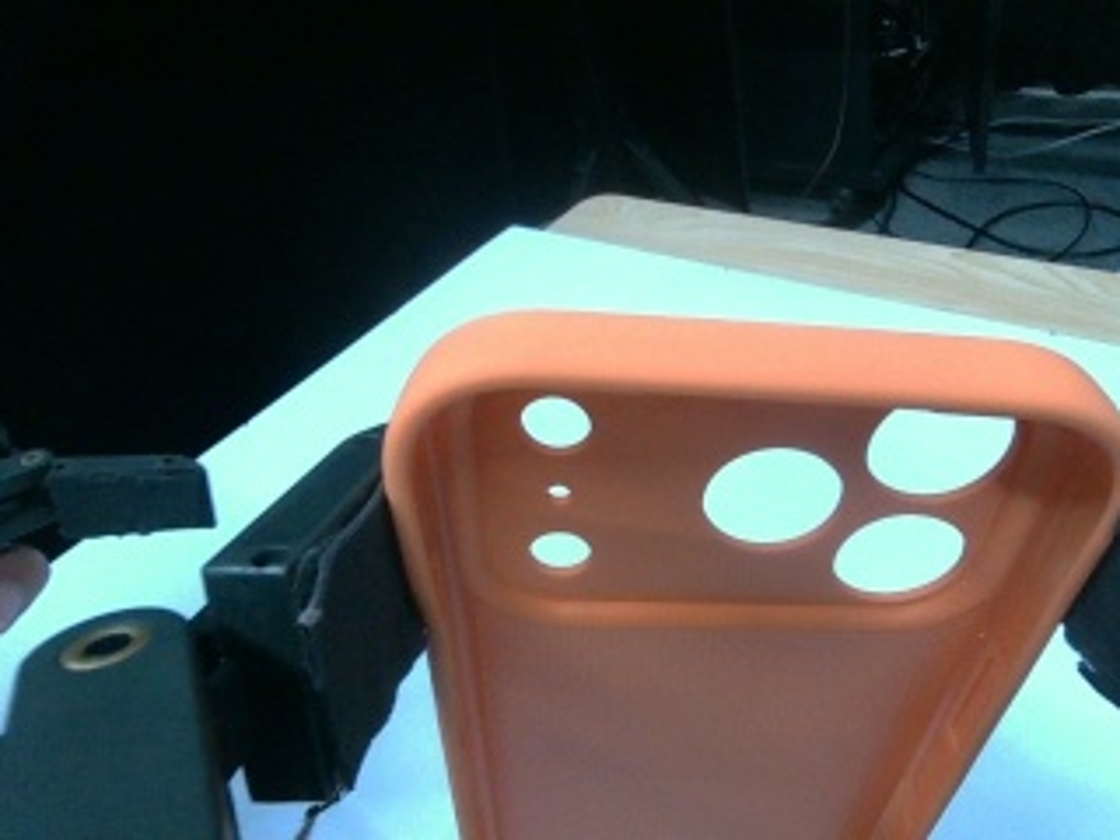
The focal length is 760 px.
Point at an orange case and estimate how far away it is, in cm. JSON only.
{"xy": [691, 691], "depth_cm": 9.9}
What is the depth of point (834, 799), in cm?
12.1
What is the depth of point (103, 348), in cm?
88.6
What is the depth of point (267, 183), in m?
1.026
